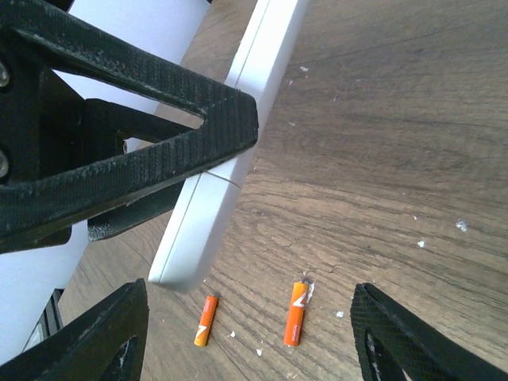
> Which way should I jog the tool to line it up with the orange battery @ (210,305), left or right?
left
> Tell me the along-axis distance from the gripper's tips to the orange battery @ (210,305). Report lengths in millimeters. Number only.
138
